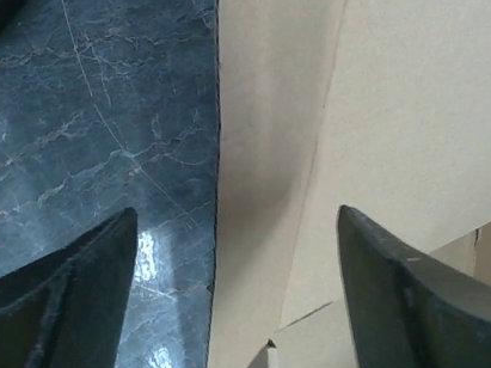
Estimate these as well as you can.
- TCP approach offset of the box at pixel column 418, row 35: 2.1 inches
- the box at pixel column 418, row 35 horizontal offset from tool tip: right by 2.5 inches
